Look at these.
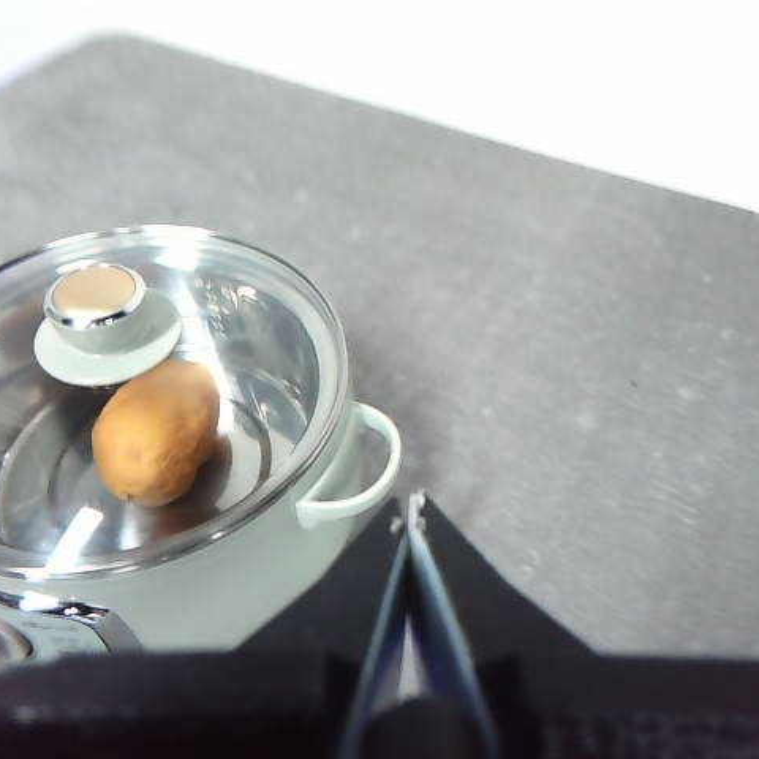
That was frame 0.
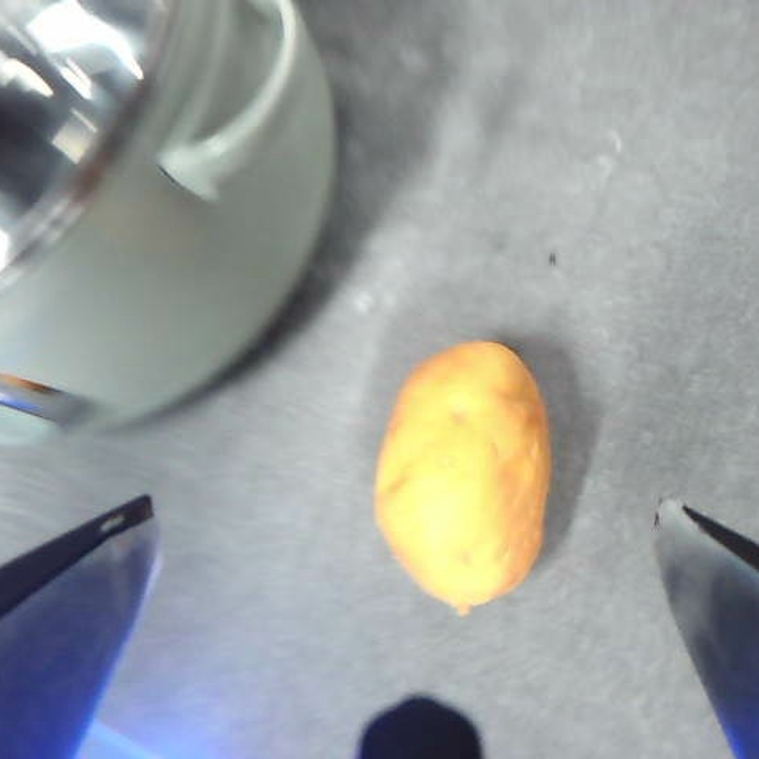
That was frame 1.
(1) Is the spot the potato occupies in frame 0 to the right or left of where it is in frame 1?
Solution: left
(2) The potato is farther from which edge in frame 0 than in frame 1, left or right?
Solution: right
